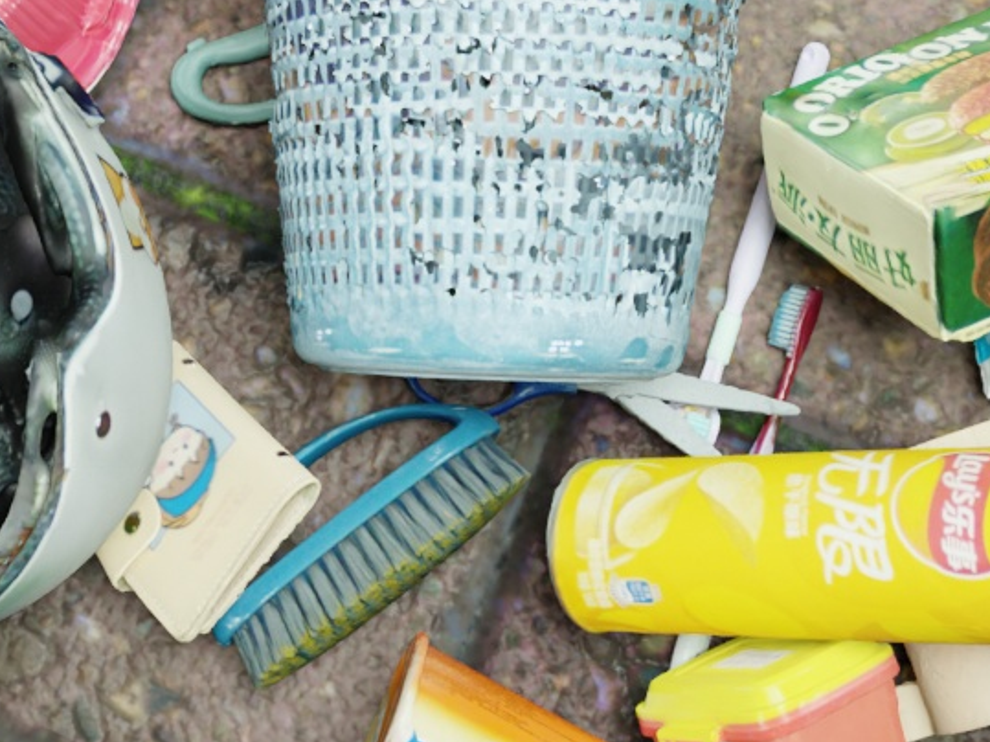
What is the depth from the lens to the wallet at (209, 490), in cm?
69.6
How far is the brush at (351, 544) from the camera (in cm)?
69.3
